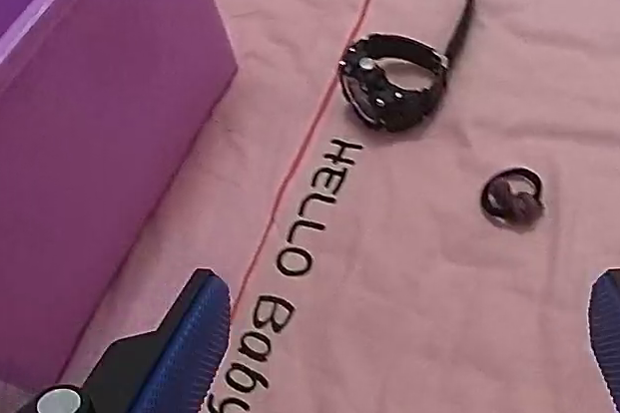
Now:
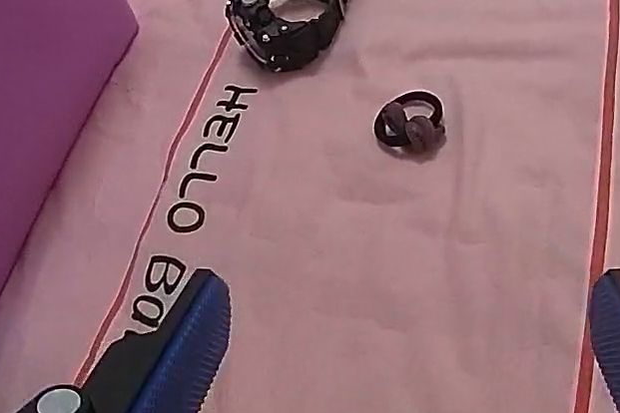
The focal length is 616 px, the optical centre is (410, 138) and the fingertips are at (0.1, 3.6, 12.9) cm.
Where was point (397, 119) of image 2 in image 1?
[503, 192]
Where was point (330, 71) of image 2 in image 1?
[435, 138]
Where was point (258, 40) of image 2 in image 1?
[371, 102]
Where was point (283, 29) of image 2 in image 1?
[397, 96]
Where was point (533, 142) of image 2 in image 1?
out of view
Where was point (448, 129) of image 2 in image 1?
[547, 206]
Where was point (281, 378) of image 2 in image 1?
out of view
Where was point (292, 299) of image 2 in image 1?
[396, 346]
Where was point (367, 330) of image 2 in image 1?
[467, 379]
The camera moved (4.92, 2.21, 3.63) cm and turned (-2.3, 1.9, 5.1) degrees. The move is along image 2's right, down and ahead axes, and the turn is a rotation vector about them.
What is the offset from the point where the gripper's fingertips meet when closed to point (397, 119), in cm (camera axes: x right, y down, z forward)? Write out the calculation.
In image 1: (503, 192)
Lens distortion: small
Without the rotation = (503, 192) rotated by (2.3, -1.9, -5.1) degrees = (485, 159)
Shift in x = 485 - 397 = 88 px
Pixels from centre = 485 - 410 = 75 px
Depth = (focal length * move right - pixels from centre * move ahead) / shift = (616 * 4.92 - 75 * 3.63) / 88 = (3030.72 - 272.25) / 88 = 2758.47 / 88 = 31.3 cm
Right of the camera = (x - centre x) * depth / focal length = (397 - 410) * 31.3 / 616 = -0.7 cm
Down from the camera = (y - centre y) * depth / focal length = (119 - 138) * 31.3 / 616 = -1.0 cm
Offset = (right, down, depth) - fingertips = (-0.7, -1.0, 31.3) - (0.1, 3.6, 12.9) = (-0.8, -4.6, 18.4) cm
Would the fingertips close on that exact spot? no
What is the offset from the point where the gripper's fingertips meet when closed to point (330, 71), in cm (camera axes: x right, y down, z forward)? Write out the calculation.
In image 1: (435, 138)
Lens distortion: small
Without the rotation = (435, 138) rotated by (2.3, -1.9, -5.1) degrees = (413, 112)
Shift in x = 413 - 330 = 83 px
Pixels from centre = 413 - 410 = 3 px
Depth = (focal length * move right - pixels from centre * move ahead) / shift = (616 * 4.92 - 3 * 3.63) / 83 = (3030.72 - 10.89) / 83 = 3019.83 / 83 = 36.4 cm
Right of the camera = (x - centre x) * depth / focal length = (330 - 410) * 36.4 / 616 = -4.7 cm
Down from the camera = (y - centre y) * depth / focal length = (71 - 138) * 36.4 / 616 = -4.0 cm
Offset = (right, down, depth) - fingertips = (-4.7, -4.0, 36.4) - (0.1, 3.6, 12.9) = (-4.8, -7.6, 23.5) cm
Would the fingertips close on that exact spot? no
